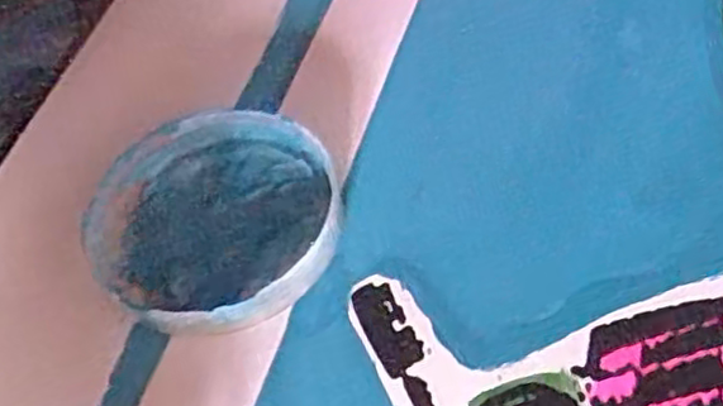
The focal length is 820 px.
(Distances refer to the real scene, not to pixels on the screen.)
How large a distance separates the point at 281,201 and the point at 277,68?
0.070 metres

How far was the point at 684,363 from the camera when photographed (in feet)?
0.817

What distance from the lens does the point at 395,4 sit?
1.236 ft

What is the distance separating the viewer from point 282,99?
0.352 metres

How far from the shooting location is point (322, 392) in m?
0.272

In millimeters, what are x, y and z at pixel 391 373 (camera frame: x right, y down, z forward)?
(11, 56, 269)

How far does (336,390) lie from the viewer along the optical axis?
0.890 ft

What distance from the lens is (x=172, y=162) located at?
1.093 feet

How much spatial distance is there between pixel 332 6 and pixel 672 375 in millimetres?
227

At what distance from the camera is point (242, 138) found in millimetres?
334

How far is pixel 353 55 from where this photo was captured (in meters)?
0.361

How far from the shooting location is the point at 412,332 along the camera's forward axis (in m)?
0.277

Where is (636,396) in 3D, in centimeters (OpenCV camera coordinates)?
(8.6, 6.1, 24.7)

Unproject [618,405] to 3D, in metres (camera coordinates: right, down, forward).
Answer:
(0.080, 0.063, 0.247)
